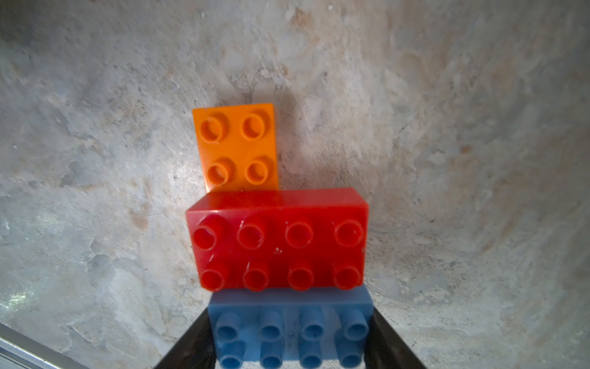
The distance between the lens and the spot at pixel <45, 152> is 4in.
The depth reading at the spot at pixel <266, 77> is 4in.
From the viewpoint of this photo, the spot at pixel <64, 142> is 4in away.
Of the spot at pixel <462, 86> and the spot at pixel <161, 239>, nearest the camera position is the spot at pixel <462, 86>.
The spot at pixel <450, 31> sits 3in from the camera.
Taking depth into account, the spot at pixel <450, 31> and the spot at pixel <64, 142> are 7in apart.
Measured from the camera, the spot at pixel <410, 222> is 4in away.
